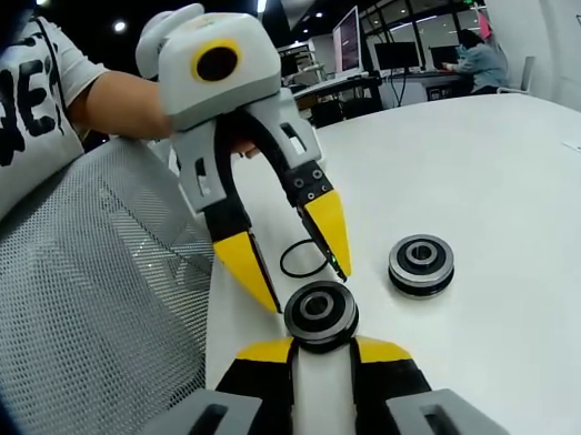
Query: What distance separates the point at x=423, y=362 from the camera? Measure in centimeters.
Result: 8.6cm
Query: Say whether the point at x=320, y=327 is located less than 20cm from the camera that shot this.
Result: yep
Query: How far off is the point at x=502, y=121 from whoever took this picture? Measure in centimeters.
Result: 30.6cm
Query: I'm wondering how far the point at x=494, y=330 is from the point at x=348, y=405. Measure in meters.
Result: 0.088m
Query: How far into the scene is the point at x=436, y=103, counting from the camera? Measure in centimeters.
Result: 51.4cm
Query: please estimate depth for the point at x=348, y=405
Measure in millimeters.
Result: 84mm
